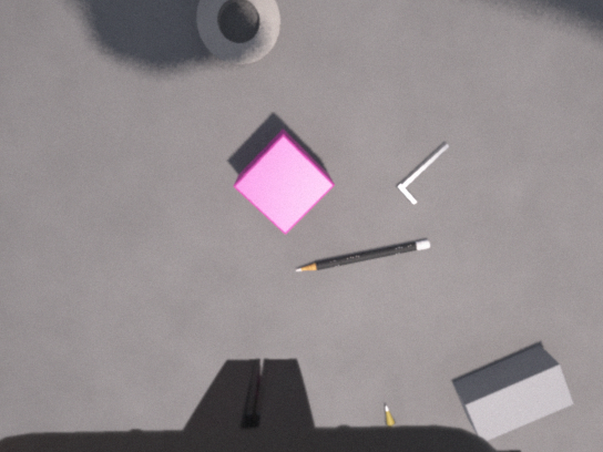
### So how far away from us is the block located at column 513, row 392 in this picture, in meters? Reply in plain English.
The block located at column 513, row 392 appears at a camera distance of 0.473 meters.

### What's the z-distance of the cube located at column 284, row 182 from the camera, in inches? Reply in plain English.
The estimated depth of the cube located at column 284, row 182 from the camera is 15.7 inches.

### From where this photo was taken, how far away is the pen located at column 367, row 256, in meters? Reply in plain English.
The pen located at column 367, row 256 appears at a camera distance of 0.467 meters.

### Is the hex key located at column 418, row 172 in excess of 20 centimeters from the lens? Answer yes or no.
Yes

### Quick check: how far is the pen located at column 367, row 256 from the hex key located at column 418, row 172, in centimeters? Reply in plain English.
The pen located at column 367, row 256 and the hex key located at column 418, row 172 sit about 8.6 centimeters from each other.

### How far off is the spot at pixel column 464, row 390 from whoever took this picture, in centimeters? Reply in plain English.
Along the camera's viewing axis, the spot at pixel column 464, row 390 is 49.3 centimeters out.

